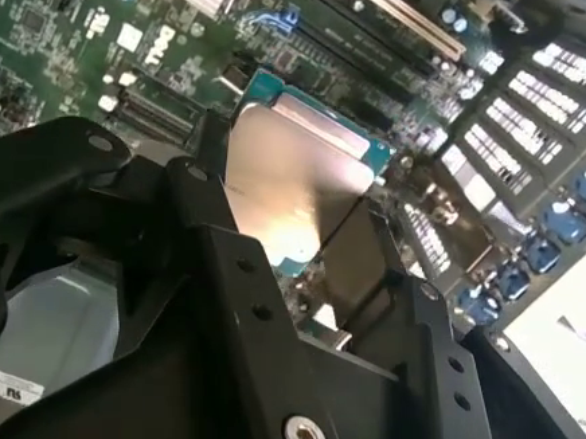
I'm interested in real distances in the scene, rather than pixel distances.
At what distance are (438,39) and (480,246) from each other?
0.415 ft

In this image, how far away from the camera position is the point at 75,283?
1.329 feet

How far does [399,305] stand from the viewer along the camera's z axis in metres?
0.115

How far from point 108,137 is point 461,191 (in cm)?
25.9

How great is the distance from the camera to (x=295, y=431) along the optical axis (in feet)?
0.206

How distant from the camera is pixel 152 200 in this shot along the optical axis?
105 millimetres

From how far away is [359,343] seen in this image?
0.120 m

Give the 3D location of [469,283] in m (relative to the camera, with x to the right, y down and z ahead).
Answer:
(0.093, 0.034, 0.287)

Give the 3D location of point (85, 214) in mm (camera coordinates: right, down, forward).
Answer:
(-39, -1, 97)

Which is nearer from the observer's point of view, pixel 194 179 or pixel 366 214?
pixel 194 179

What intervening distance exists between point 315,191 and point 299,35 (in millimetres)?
207

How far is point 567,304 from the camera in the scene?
244 millimetres

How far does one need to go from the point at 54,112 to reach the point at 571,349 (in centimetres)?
48.4

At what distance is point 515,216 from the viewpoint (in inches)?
10.82

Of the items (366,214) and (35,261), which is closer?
(35,261)

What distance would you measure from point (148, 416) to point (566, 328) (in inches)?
19.74

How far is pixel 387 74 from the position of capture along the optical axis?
1.111ft

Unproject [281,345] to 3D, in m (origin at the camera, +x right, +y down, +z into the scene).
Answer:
(-0.002, 0.018, 0.075)

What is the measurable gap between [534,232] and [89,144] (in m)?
0.234

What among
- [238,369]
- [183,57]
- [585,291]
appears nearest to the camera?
[238,369]

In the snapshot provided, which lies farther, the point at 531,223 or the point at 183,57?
the point at 183,57

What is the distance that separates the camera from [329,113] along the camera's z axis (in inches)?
5.51

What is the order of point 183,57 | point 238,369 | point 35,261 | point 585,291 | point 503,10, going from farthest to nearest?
point 183,57 → point 503,10 → point 585,291 → point 35,261 → point 238,369
